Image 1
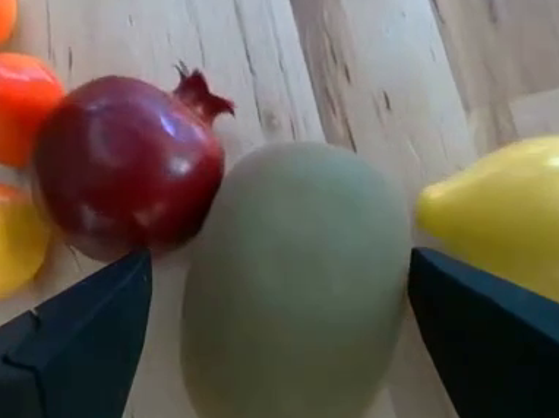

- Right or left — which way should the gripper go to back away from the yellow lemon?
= left
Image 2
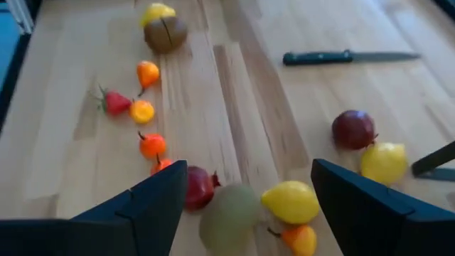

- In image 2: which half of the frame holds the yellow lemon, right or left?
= left
